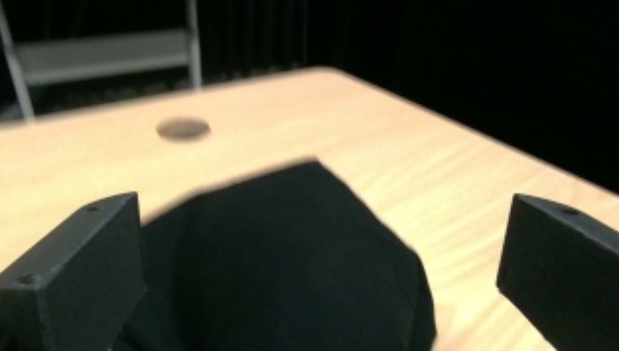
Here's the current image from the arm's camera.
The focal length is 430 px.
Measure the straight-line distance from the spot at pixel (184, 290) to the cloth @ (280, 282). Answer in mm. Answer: 59
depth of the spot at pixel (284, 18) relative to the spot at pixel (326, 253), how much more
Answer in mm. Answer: 2370
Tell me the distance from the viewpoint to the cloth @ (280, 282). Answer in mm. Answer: 156
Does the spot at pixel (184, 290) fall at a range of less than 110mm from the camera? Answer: no
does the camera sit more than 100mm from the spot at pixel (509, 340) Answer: yes
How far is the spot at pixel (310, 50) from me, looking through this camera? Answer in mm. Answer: 1676
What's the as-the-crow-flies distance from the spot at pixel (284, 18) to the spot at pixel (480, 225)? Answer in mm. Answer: 2441
